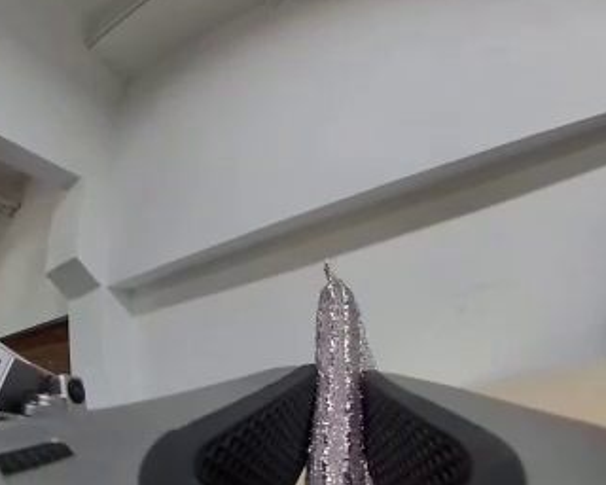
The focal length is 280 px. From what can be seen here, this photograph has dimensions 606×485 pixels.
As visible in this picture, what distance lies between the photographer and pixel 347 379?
0.332 feet

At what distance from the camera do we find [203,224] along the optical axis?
1257 millimetres

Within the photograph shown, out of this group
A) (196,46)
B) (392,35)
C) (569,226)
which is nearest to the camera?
(569,226)

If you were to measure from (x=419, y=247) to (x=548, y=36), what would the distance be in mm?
1160

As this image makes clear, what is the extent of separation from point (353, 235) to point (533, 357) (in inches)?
31.70

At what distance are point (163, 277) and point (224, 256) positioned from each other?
1.295 feet

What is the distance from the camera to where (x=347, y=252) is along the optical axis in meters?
1.127

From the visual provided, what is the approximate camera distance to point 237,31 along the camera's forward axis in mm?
1612

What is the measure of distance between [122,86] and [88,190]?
1.018 meters

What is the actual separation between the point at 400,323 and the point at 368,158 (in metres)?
0.621

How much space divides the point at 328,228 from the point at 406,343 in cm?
54.8

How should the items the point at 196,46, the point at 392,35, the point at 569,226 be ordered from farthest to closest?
the point at 196,46 → the point at 392,35 → the point at 569,226

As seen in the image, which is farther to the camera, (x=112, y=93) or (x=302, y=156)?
(x=112, y=93)

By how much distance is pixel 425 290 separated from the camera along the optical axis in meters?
0.972

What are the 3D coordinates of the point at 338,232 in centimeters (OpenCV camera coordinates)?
(14.3, -4.2, 116.5)

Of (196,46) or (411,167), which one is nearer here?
(411,167)

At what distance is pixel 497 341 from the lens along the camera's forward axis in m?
0.826

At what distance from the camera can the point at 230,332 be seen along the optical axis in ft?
4.111

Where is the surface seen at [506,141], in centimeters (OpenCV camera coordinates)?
(71.1, -35.4, 81.5)

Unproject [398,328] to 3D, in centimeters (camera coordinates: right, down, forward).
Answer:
(33.9, 31.6, 97.9)

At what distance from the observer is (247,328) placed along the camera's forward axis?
1.223 metres

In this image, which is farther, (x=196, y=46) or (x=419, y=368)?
(x=196, y=46)

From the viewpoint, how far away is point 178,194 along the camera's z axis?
54.15 inches
